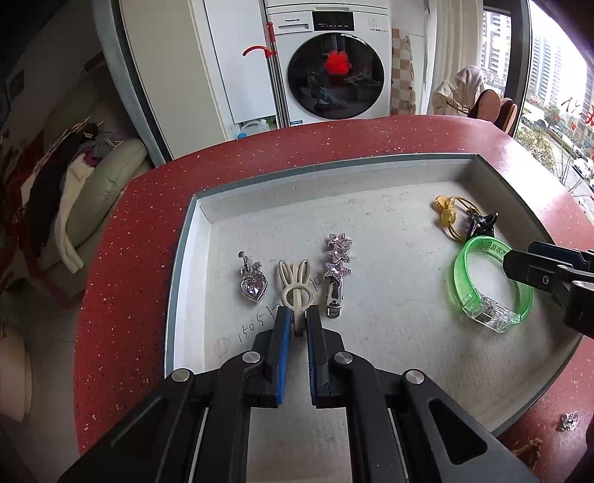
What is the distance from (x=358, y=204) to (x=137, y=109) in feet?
3.151

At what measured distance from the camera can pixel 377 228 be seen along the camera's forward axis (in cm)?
17.0

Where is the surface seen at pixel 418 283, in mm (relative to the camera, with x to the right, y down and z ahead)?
(80, 20, 138)

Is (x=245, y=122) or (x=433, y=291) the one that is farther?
(x=245, y=122)

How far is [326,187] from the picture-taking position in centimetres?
18.9

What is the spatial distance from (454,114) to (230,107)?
1.068 metres

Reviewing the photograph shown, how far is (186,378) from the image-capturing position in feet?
0.204

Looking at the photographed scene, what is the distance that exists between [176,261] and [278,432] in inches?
4.72

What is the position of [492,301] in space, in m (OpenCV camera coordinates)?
(0.124, 0.031, 0.106)

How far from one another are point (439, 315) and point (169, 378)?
147 millimetres

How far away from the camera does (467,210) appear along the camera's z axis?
172mm

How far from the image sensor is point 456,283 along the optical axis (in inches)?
4.95

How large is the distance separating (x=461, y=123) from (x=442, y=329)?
1.375 feet

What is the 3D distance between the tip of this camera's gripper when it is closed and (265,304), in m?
0.025

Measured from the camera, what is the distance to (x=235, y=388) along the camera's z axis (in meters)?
0.060

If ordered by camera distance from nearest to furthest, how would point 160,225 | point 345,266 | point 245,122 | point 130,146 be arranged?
point 345,266 → point 160,225 → point 130,146 → point 245,122

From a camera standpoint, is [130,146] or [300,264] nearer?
[300,264]

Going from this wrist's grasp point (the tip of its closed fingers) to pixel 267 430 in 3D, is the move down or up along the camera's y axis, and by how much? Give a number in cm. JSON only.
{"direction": "down", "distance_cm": 6.1}

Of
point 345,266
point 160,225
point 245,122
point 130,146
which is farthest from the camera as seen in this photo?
point 245,122

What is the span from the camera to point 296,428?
0.097 metres

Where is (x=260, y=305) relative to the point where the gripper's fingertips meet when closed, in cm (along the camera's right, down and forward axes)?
(-2.5, -0.2, 1.3)

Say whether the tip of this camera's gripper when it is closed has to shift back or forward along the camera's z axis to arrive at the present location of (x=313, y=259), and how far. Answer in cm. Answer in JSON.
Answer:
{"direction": "forward", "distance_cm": 2.9}

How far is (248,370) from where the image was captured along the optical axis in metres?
0.070

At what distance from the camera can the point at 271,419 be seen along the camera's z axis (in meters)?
0.101

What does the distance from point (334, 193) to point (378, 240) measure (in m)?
0.061

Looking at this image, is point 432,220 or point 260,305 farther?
point 432,220

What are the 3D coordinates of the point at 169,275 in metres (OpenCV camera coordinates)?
(-0.111, 0.018, 0.173)
